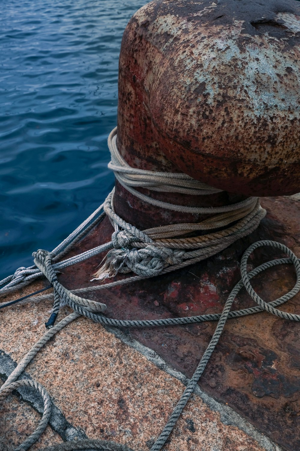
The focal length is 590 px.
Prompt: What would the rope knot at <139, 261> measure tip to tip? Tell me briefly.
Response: Estimated 0.2 m.

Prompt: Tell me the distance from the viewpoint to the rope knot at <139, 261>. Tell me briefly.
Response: The depth is 1.4 m.

